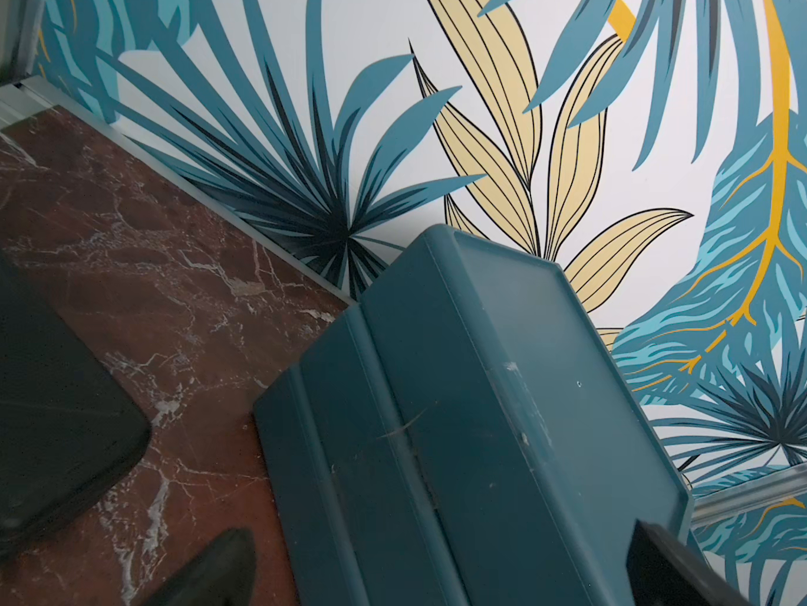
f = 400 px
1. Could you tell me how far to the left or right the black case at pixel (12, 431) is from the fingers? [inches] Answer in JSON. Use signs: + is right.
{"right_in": -7.6}
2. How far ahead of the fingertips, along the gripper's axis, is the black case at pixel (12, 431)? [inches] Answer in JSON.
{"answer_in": 2.9}
